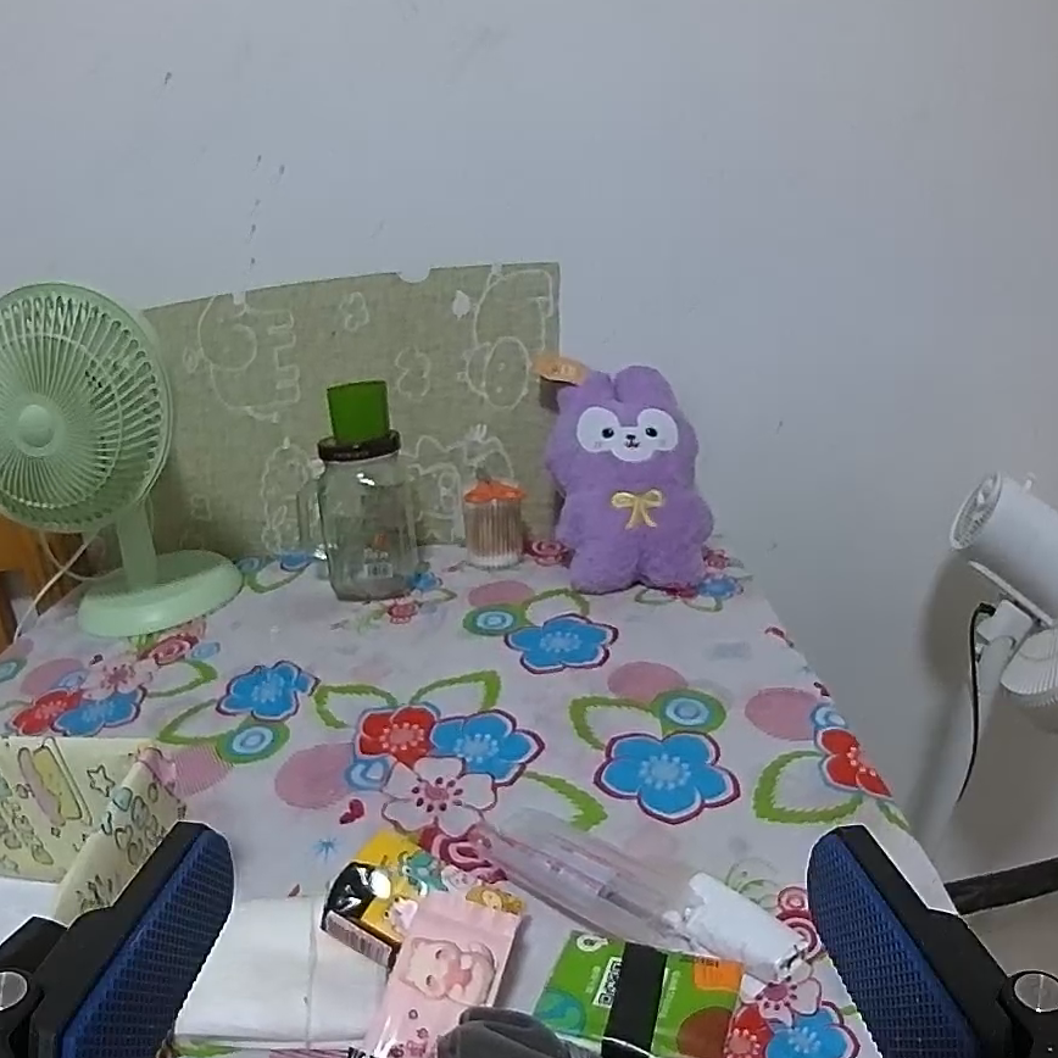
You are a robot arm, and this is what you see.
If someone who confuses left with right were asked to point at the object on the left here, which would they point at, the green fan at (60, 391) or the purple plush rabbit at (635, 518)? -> the purple plush rabbit
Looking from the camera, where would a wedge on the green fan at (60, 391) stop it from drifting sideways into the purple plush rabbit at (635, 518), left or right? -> right
